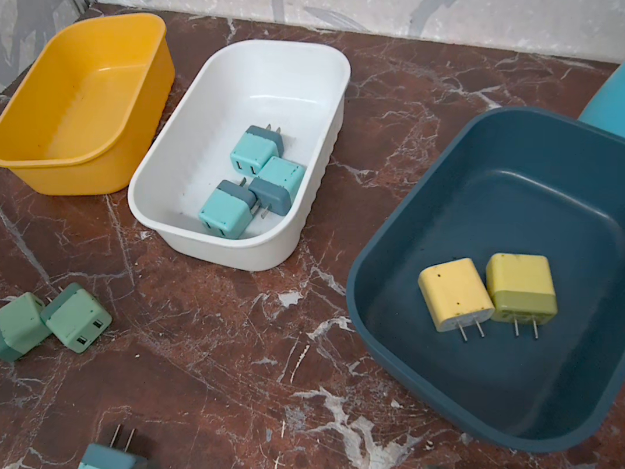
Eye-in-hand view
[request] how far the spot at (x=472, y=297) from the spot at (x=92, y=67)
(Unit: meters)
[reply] 0.565 m.
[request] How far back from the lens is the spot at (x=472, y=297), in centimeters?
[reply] 30.3 cm.
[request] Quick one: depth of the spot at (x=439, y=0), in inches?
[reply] 20.5 in.
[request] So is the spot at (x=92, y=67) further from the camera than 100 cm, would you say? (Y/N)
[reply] N.
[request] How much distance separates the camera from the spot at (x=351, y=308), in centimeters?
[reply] 26.7 cm.
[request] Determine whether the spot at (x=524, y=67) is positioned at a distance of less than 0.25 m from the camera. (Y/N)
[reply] N.
